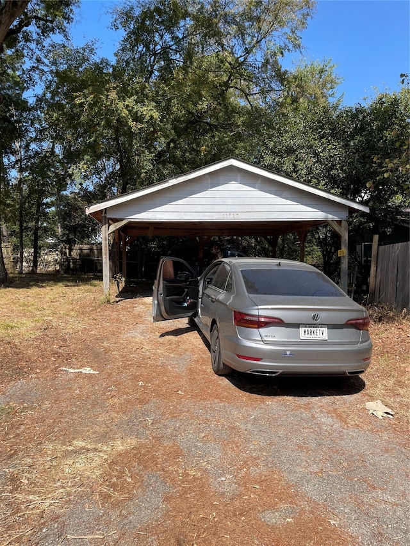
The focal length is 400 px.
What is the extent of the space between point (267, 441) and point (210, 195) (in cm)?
830

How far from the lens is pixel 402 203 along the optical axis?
13.8 meters

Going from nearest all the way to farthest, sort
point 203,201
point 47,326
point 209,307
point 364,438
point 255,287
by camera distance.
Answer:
point 364,438 → point 255,287 → point 209,307 → point 47,326 → point 203,201

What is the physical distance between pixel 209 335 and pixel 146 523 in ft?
11.4

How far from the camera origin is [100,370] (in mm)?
5562

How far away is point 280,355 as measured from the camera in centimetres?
434

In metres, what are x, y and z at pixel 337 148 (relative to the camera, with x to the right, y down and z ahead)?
(4.67, -4.39, 13.92)

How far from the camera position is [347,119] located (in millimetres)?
13805

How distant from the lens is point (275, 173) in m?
10.5

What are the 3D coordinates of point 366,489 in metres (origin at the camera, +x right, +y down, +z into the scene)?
(1.17, 1.57, 2.88)

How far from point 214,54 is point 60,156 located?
855cm

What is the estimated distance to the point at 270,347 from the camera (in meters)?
4.35

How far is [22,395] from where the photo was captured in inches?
181

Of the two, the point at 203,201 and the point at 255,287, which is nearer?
the point at 255,287

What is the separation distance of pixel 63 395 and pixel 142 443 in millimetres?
1603

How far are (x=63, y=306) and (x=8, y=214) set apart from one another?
14.6 m

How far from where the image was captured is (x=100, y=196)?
22.1m

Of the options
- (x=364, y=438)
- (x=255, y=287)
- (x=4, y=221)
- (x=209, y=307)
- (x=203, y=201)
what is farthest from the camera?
(x=4, y=221)

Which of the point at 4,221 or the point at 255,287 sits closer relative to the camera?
the point at 255,287

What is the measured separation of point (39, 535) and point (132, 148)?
1621cm

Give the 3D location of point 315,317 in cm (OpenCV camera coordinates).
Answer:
(124, 50, 444)

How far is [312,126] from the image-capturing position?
48.2ft

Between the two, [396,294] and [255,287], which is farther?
[396,294]
